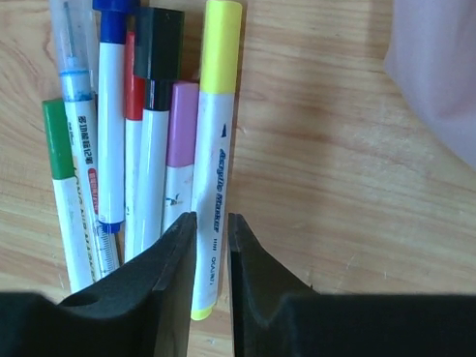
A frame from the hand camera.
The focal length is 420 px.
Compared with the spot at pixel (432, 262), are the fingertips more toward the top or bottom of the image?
top
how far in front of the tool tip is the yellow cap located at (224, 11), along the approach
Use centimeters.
about 4.4 centimeters
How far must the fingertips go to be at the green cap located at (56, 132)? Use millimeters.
about 70 millimeters
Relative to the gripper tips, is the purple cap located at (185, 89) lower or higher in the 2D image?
higher
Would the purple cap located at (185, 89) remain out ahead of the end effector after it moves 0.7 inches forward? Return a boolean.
true
